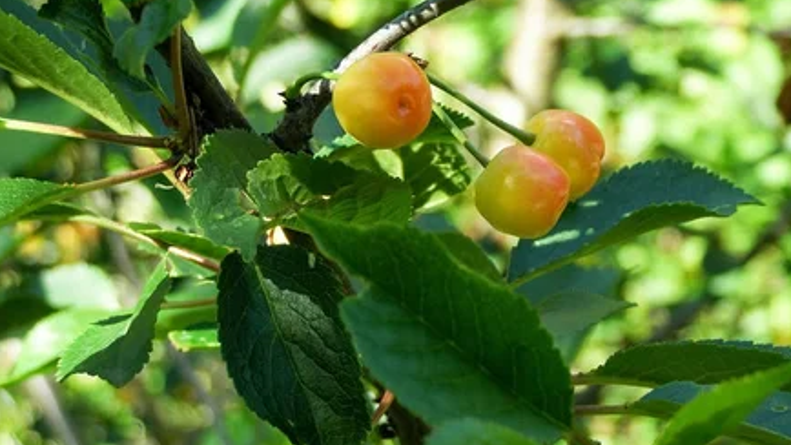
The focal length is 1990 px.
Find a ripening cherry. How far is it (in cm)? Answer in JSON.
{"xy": [383, 101], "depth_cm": 37.5}
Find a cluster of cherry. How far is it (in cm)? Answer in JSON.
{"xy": [507, 177], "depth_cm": 40.1}
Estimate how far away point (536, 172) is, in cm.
40.1
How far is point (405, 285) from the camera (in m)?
0.329
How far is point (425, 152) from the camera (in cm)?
42.8
